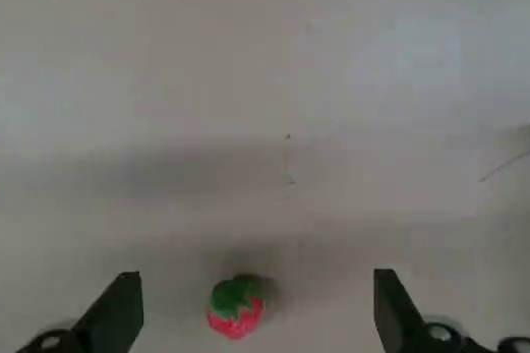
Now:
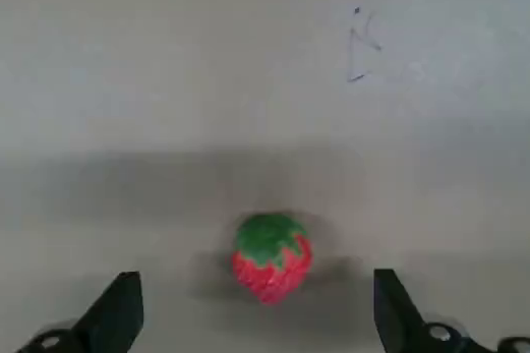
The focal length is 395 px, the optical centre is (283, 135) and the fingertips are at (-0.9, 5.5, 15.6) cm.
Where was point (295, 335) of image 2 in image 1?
out of view
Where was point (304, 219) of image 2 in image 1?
[258, 281]
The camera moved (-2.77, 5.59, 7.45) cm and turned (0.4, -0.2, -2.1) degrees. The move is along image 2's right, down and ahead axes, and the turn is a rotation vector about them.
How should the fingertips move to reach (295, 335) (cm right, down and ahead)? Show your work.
In image 1: out of view, so can't triangulate
Estimated depth ≈ 17.4 cm
Right of the camera = (x − centre x) × depth / focal length = (295 − 283) × 17.4 / 395 = 0.5 cm
Down from the camera = (y − centre y) × depth / focal length = (335 − 135) × 17.4 / 395 = 8.8 cm
Offset = (right, down, depth) − fingertips = (0.5, 8.8, 17.4) − (-0.9, 5.5, 15.6) = (1.4, 3.3, 1.8) cm
Between the fingers? no
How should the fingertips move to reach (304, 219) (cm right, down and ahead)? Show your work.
In image 1: (258, 281)
Lens distortion: small
Corrected for the turn = (258, 281) rotated by (-0.4, 0.2, 2.1) degrees = (254, 283)
Parallax in y = 283 − 219 = 64 px
Pixels from centre = 283 − 135 = 148 px
Depth = (focal length × move down − pixels from centre × move ahead) / parallax = (395 × 5.59 − 148 × 7.45) / 64 = (2208.05 − 1102.6) / 64 = 1105.45 / 64 = 17.3 cm
Right of the camera = (x − centre x) × depth / focal length = (304 − 283) × 17.3 / 395 = 0.9 cm
Down from the camera = (y − centre y) × depth / focal length = (219 − 135) × 17.3 / 395 = 3.7 cm
Offset = (right, down, depth) − fingertips = (0.9, 3.7, 17.3) − (-0.9, 5.5, 15.6) = (1.8, -1.8, 1.7) cm
Between the fingers? no
